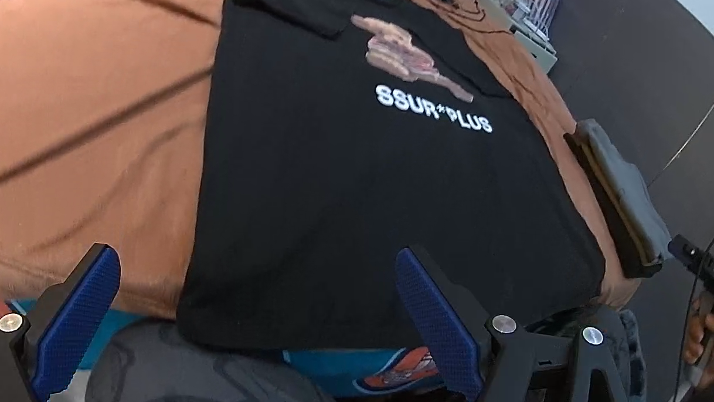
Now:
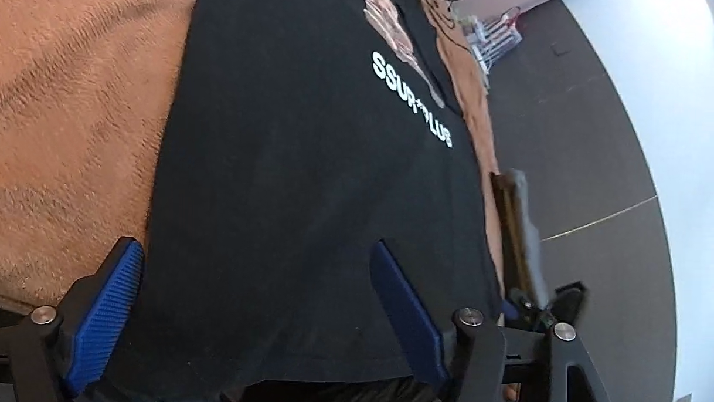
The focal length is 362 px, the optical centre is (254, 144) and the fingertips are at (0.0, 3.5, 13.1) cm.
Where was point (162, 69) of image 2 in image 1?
[189, 175]
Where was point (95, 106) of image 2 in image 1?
[148, 206]
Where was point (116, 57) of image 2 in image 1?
[156, 176]
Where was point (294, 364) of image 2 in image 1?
[334, 329]
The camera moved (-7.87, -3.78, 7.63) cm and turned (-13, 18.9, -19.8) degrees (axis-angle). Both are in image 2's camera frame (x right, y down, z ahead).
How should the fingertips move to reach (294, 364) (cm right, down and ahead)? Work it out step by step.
In image 1: (334, 329)
Lens distortion: noticeable, but triangulation still works here
Without the rotation = (334, 329) rotated by (13, -18.9, 19.8) degrees = (165, 231)
Shift in y = 231 - 364 = -133 px
Pixels from centre = 231 - 144 = 87 px
Depth = (focal length * move down - pixels from centre * move ahead) / shift = (362 * (-3.78) - 87 * 7.63) / (-133) = (-1368.36 - 663.81) / (-133) = -2032.17 / (-133) = 15.3 cm
Right of the camera ~ 2.0 cm
Down from the camera ~ 10.7 cm
From the fingertips = (right, down, depth) - fingertips = (2.0, 10.7, 15.3) - (0.0, 3.5, 13.1) = (2.0, 7.2, 2.2) cm
Would closing now pinch that exact spot? no
